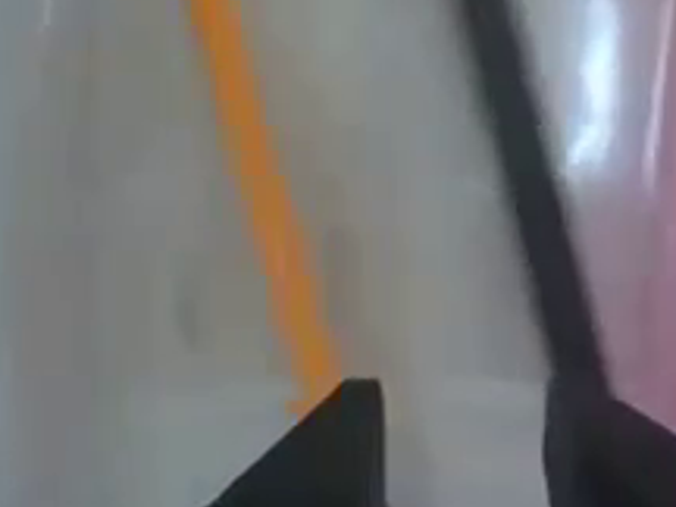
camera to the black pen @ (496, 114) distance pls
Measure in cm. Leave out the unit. 17.6
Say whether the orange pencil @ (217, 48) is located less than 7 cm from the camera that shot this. nope
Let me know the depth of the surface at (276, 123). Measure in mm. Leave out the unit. 176
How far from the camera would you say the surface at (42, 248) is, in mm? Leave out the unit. 181
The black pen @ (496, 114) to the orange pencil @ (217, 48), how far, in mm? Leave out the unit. 49
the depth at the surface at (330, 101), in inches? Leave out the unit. 6.9
